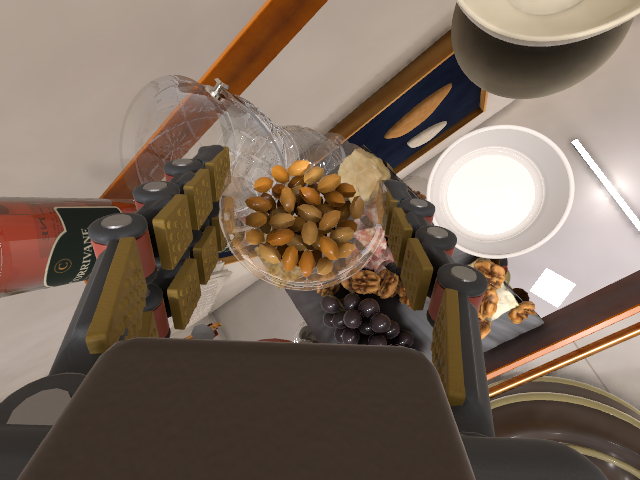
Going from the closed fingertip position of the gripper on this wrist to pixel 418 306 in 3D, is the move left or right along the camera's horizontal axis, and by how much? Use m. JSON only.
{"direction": "right", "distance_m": 0.041}

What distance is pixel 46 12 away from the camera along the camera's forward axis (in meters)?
0.320

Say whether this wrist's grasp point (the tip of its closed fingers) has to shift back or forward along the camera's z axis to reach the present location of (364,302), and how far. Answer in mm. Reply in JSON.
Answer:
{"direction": "forward", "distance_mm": 147}

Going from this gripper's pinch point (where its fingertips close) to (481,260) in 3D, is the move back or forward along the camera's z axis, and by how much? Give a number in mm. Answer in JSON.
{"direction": "forward", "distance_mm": 114}

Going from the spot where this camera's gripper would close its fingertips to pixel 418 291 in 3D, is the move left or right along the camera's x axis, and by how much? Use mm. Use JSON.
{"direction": "right", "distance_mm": 40}

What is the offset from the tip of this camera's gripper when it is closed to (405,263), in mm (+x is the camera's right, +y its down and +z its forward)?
(39, 24, -38)

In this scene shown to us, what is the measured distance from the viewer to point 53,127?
0.434m

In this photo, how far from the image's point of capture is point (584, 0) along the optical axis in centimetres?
25.6

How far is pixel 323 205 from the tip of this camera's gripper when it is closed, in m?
0.022

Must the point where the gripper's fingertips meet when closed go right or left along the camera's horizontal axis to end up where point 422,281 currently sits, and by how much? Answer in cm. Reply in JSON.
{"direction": "right", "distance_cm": 4.1}

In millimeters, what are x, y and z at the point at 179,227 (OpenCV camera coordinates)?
(-46, -4, 116)

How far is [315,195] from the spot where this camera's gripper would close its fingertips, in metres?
0.017

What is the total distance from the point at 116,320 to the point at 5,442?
0.095ft

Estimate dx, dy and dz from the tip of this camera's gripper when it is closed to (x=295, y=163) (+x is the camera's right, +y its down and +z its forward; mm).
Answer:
(-5, -25, 18)

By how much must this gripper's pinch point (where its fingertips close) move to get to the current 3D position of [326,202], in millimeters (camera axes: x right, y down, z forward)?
(11, -5, 27)

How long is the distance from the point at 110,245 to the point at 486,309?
10.27 inches

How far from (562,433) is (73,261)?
916mm

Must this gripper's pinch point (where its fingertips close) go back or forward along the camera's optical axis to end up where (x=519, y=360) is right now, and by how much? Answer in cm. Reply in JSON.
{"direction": "forward", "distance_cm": 10.9}

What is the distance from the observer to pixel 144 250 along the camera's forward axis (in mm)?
102

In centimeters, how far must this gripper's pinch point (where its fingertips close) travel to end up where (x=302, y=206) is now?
1.4
